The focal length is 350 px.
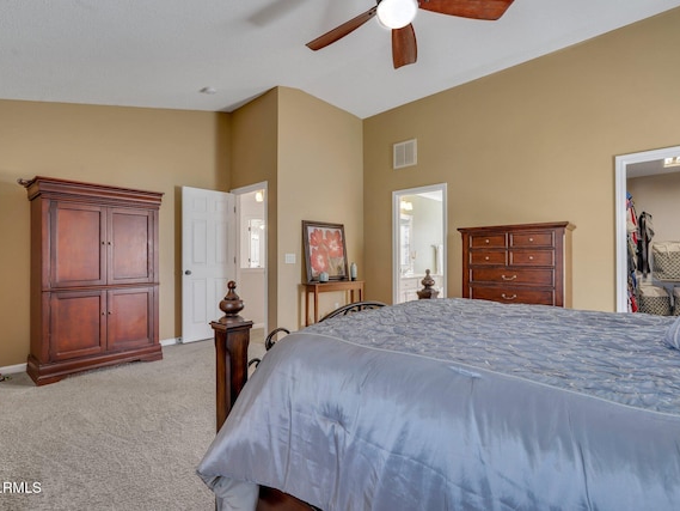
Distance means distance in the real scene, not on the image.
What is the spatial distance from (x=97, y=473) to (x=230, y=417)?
1.25 m

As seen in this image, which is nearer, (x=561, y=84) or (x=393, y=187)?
(x=561, y=84)

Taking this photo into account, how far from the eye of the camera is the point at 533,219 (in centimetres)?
396

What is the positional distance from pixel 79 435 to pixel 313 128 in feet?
13.2

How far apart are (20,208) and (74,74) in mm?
1448

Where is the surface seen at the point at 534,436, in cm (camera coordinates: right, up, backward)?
(39, -36, -72)

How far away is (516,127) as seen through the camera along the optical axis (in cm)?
410

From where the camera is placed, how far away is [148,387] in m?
3.05

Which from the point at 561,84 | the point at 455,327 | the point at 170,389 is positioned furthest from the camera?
the point at 561,84

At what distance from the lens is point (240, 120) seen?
4918 millimetres

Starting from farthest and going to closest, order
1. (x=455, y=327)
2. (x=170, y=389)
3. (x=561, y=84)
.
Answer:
(x=561, y=84) → (x=170, y=389) → (x=455, y=327)

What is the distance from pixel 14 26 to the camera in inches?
95.9

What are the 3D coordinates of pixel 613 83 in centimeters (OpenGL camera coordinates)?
(264, 166, -351)

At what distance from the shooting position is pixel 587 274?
3.65m

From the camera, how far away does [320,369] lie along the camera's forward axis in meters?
1.08

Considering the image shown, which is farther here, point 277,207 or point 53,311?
point 277,207

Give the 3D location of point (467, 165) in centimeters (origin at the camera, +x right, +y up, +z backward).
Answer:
(158, 111, -445)

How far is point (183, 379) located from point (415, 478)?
117 inches

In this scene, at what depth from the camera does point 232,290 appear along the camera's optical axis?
1.60m

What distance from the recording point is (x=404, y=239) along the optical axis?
693 cm

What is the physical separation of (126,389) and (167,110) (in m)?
3.42

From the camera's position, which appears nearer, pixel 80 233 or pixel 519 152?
pixel 80 233

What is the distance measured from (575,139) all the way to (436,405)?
3922 millimetres
